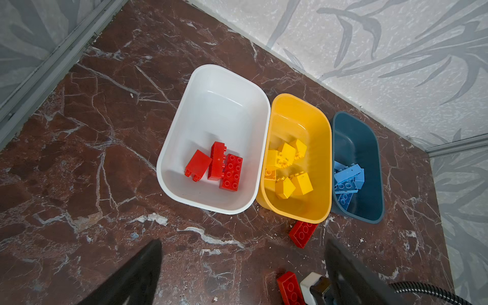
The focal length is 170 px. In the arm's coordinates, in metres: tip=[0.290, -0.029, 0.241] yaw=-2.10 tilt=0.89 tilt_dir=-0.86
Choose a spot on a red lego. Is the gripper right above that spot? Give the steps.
Red lego: pixel (197, 166)
Going straight down, the gripper lands at: (190, 230)
Gap right in the image ≈ -0.003 m
Gap up in the image ≈ 0.096 m
Image right, in the arm's axes = (cos(yaw), sin(yaw)) = (cos(-2.10), sin(-2.10)) = (-0.505, -0.863)
Image up, in the arm's axes = (-sin(yaw), cos(yaw)) = (0.863, -0.505)
Move = gap right × image right + gap up × image up = -0.003 × (-0.505, -0.863) + 0.096 × (0.863, -0.505) = (0.084, -0.046) m
Goal = tip + move = (0.290, -0.029) + (0.084, -0.046) = (0.374, -0.075) m
Length of the move = √(0.084² + (-0.046)²) = 0.096 m
Lined up (within 0.02 m)? 0.096 ≥ 0.02, so no
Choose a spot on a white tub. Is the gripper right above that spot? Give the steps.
White tub: pixel (224, 109)
Going straight down, the gripper lands at: (190, 230)
Gap right in the image ≈ 0.048 m
Gap up in the image ≈ 0.231 m
Image right, in the arm's axes = (cos(yaw), sin(yaw)) = (cos(-2.10), sin(-2.10)) = (-0.505, -0.863)
Image up, in the arm's axes = (-sin(yaw), cos(yaw)) = (0.863, -0.505)
Move = gap right × image right + gap up × image up = 0.048 × (-0.505, -0.863) + 0.231 × (0.863, -0.505) = (0.175, -0.158) m
Goal = tip + move = (0.290, -0.029) + (0.175, -0.158) = (0.465, -0.187) m
Length of the move = √(0.175² + (-0.158)²) = 0.236 m
Lined up (within 0.02 m)? 0.236 ≥ 0.02, so no
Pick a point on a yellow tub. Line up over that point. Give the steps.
Yellow tub: pixel (297, 121)
Going straight down, the gripper lands at: (190, 230)
Gap right in the image ≈ 0.244 m
Gap up in the image ≈ 0.241 m
Image right, in the arm's axes = (cos(yaw), sin(yaw)) = (cos(-2.10), sin(-2.10)) = (-0.505, -0.863)
Image up, in the arm's axes = (-sin(yaw), cos(yaw)) = (0.863, -0.505)
Move = gap right × image right + gap up × image up = 0.244 × (-0.505, -0.863) + 0.241 × (0.863, -0.505) = (0.085, -0.332) m
Goal = tip + move = (0.290, -0.029) + (0.085, -0.332) = (0.375, -0.361) m
Length of the move = √(0.085² + (-0.332)²) = 0.343 m
Lined up before the move (within 0.02 m)? 0.343 ≥ 0.02, so no
